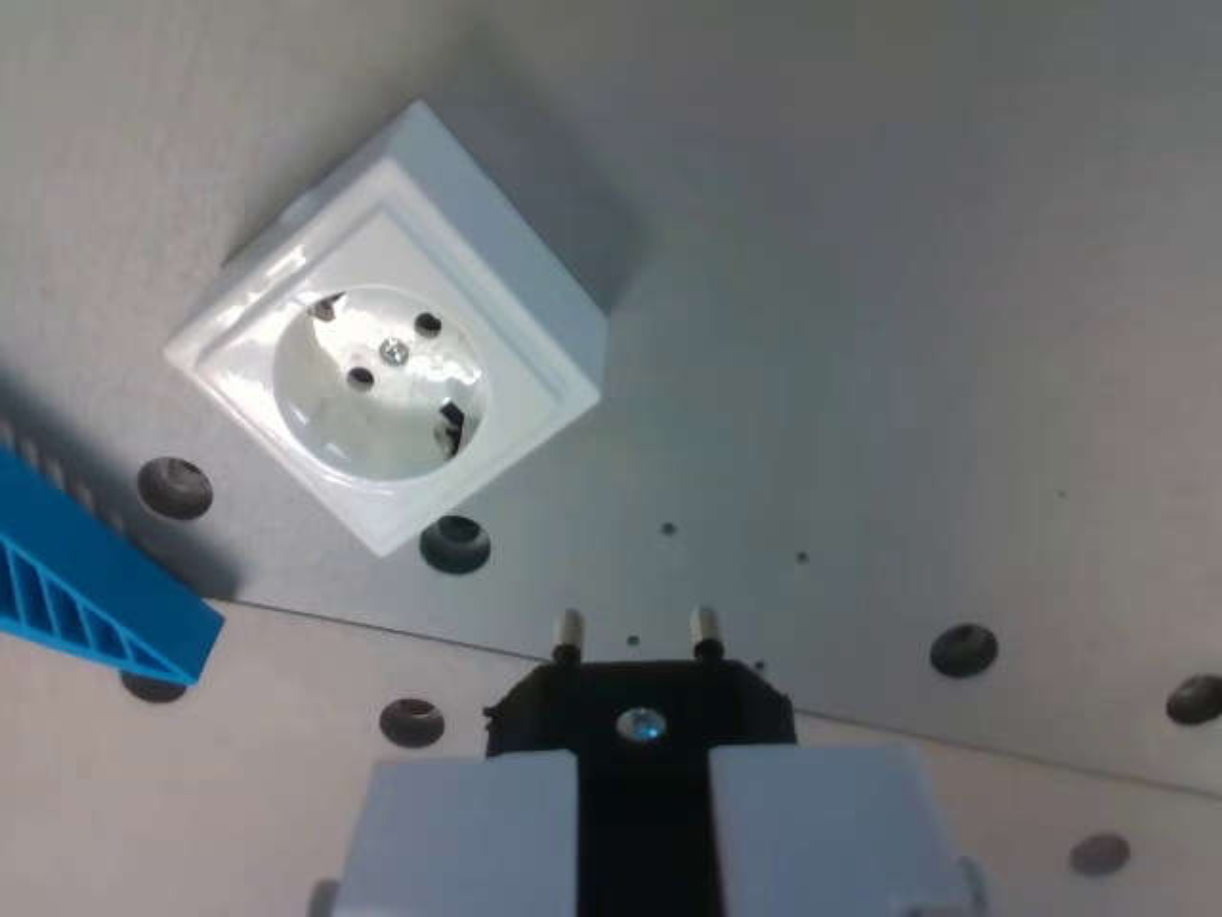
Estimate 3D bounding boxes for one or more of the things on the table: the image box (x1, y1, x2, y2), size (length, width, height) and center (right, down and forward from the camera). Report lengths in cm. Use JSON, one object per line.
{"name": "white power socket", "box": [164, 103, 607, 556], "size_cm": [6.0, 5.9, 5.0], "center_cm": [-4.2, -2.8, 24.2]}

